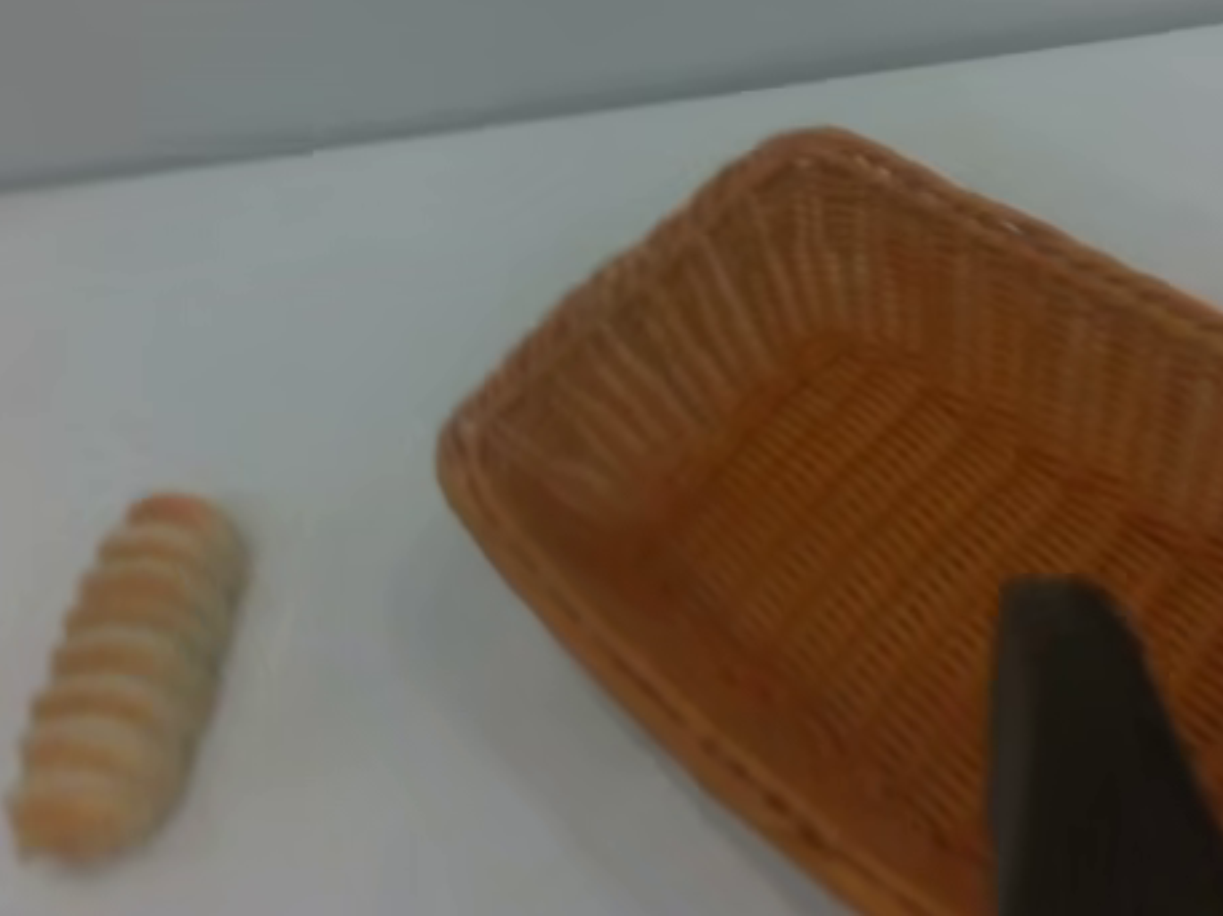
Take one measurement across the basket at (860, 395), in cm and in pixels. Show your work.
Real size: about 20.6 cm
Edge pixels: (717, 794), (1190, 297)
Size in the image = sqrt((1190 - 717)^2 + (794 - 297)^2) = 686 px
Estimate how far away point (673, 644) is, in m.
0.533
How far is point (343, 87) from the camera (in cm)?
77.4
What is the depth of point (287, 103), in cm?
78.5
